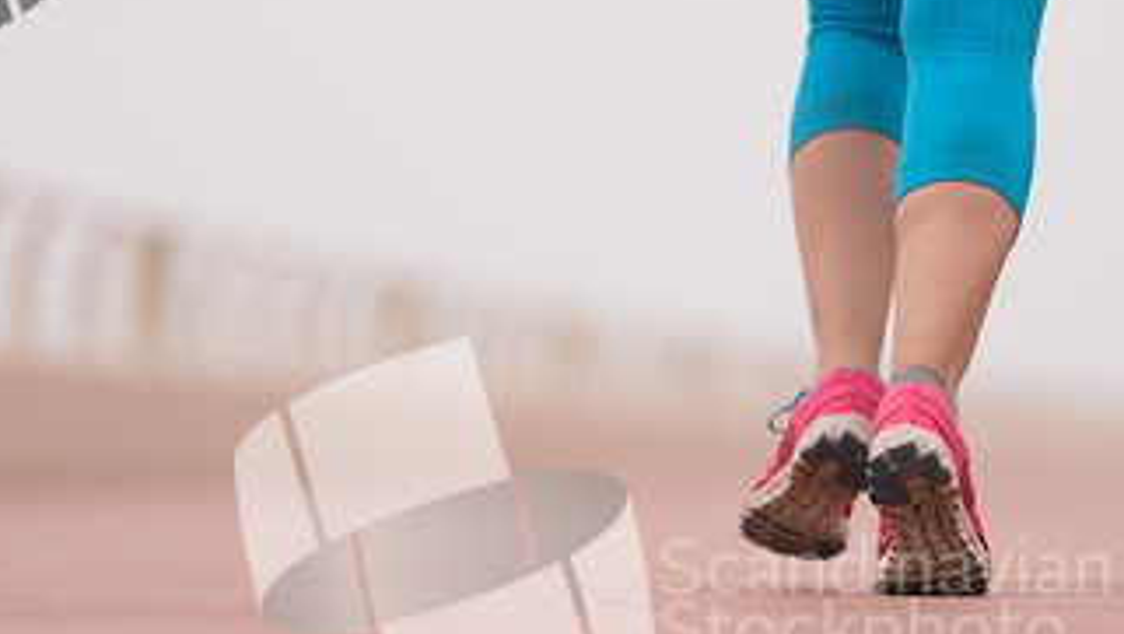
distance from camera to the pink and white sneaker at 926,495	208 cm
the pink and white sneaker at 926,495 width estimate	9 cm
